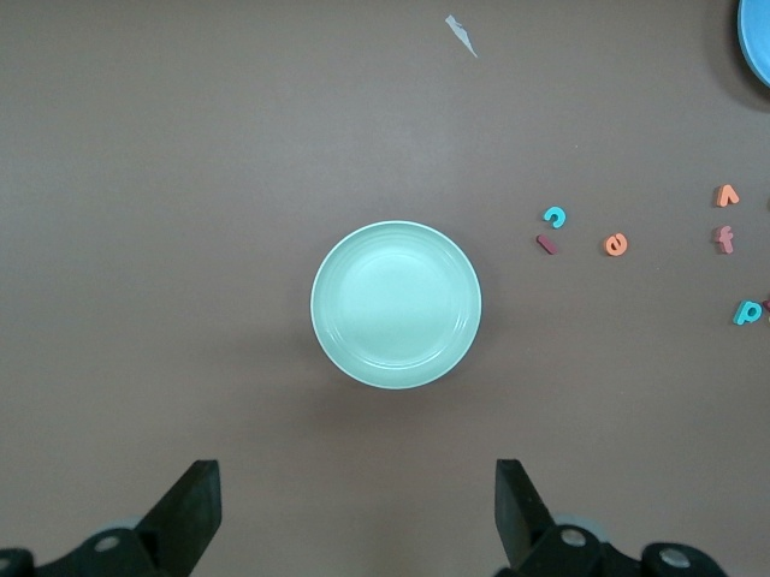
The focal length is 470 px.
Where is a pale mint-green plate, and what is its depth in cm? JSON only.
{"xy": [397, 293], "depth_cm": 55.7}
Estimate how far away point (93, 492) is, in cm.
59.0
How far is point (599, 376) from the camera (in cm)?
58.2
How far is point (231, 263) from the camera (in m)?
0.55
